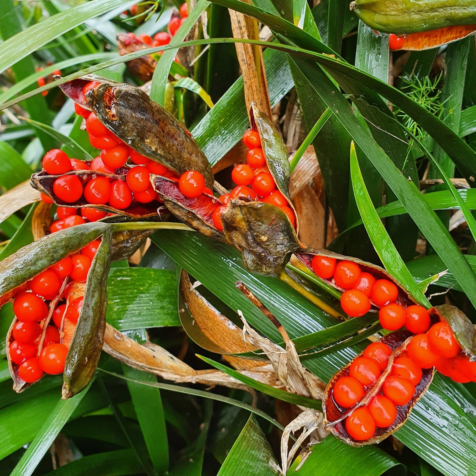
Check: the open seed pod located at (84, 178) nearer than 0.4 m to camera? Yes
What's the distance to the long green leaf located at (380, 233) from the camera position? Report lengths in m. Roughly 0.163 m.
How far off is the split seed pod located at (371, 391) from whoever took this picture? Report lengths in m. About 0.147 m from the camera.
